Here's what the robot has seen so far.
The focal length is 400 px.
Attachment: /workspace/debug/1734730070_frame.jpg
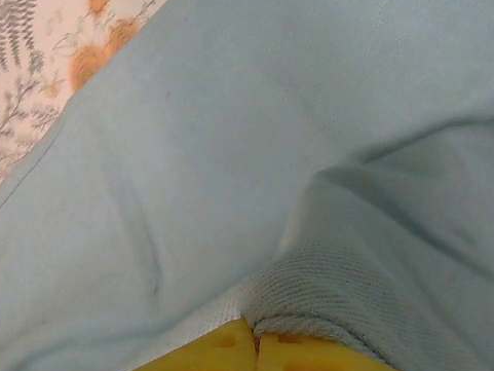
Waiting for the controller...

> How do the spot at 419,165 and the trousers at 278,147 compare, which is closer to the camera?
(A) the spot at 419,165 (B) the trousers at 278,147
A
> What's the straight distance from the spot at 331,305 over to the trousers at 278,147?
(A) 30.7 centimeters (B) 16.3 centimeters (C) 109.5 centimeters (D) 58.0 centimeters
B
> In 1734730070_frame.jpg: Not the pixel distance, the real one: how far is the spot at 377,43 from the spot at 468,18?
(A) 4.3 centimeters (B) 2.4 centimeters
A
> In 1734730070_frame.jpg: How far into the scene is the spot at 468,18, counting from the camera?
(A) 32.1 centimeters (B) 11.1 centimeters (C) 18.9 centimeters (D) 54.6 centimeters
C
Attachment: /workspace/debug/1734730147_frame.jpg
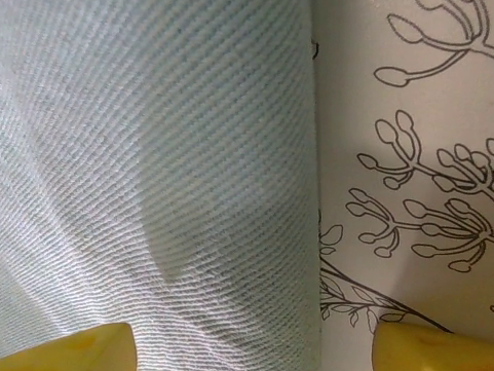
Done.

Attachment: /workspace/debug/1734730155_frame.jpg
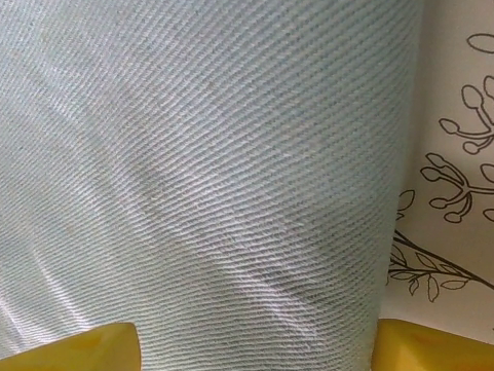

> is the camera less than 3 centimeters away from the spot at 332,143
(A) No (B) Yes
A
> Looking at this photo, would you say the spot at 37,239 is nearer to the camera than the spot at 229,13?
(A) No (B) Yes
A
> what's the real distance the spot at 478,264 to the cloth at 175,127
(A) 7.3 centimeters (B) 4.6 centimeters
A
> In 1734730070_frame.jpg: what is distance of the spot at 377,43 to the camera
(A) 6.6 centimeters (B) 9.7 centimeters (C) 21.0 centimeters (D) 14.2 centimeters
C
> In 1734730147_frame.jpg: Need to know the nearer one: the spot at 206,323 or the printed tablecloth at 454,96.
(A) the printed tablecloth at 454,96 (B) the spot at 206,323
A
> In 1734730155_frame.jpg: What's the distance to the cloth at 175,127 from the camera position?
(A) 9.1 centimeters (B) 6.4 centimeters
A
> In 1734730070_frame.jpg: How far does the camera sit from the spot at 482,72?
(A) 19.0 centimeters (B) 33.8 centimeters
A
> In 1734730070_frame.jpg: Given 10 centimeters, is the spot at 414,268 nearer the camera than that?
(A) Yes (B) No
B
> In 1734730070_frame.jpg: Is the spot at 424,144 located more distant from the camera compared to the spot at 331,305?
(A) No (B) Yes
B
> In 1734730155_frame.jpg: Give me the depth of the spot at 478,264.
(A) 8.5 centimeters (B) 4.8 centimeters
A
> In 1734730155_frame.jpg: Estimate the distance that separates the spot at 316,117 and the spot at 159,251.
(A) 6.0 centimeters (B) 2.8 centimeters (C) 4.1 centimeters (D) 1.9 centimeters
A
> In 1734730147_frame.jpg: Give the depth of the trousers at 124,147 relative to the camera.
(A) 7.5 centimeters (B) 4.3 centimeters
A
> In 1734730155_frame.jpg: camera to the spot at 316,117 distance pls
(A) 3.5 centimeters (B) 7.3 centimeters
B
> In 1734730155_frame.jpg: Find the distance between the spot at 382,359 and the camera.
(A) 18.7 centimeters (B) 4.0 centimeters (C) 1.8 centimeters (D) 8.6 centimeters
D
